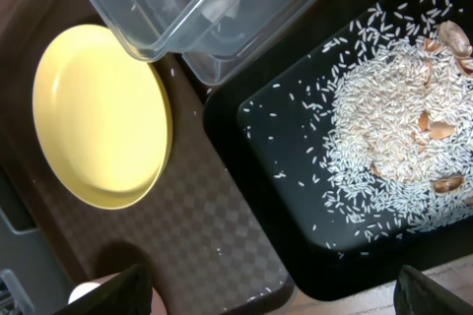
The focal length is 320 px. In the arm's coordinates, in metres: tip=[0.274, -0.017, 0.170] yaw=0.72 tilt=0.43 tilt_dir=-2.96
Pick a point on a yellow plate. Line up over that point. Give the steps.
Yellow plate: at (101, 112)
Spot straight below the gripper: (351, 176)
Offset right in the image ≈ -0.264 m
Offset up in the image ≈ 0.048 m
Image right, in the arm's axes = (cos(yaw), sin(yaw)) = (cos(0.72), sin(0.72)) = (0.752, 0.659)
Image up, in the arm's axes = (-sin(yaw), cos(yaw)) = (-0.659, 0.752)
Move = offset right · image right + offset up · image up = -0.264 · (0.752, 0.659) + 0.048 · (-0.659, 0.752) = (-0.230, -0.138) m
New position = tip + move = (0.274, -0.017) + (-0.230, -0.138) = (0.044, -0.155) m
Distance to move = √((-0.230)² + (-0.138)²) = 0.268 m
Lined up already (within 0.02 m)? 0.268 ≥ 0.02, so no
